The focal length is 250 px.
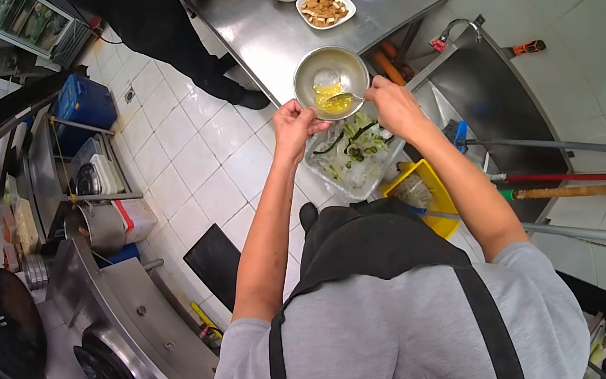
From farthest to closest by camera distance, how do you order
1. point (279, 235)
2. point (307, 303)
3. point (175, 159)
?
1. point (175, 159)
2. point (279, 235)
3. point (307, 303)

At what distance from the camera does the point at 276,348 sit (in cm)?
22.9

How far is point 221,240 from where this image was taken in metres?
1.472

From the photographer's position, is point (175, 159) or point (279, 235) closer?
point (279, 235)

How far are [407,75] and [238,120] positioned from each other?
3.260 feet

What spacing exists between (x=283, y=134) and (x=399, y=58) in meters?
0.916

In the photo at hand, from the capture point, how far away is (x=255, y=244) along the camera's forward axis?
1.397 ft

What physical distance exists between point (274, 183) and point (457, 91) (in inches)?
38.09

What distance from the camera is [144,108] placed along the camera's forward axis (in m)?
1.493

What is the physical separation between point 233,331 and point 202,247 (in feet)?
4.333

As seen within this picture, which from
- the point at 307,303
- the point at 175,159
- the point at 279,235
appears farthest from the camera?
the point at 175,159

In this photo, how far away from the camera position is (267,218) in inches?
17.23

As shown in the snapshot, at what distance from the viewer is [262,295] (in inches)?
15.19

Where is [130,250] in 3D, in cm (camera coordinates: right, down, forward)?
(-120.3, 43.7, 140.9)

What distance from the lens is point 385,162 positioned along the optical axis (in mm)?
981

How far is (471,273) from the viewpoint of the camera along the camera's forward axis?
0.752ft

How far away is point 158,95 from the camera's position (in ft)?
4.853

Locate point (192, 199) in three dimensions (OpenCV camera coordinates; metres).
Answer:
(-0.697, 0.072, 1.486)

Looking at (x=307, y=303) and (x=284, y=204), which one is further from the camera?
(x=284, y=204)

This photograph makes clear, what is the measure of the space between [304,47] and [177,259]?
1480mm

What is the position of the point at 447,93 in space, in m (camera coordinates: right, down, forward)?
(0.661, -0.439, 0.965)

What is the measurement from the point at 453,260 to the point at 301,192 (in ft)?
3.811
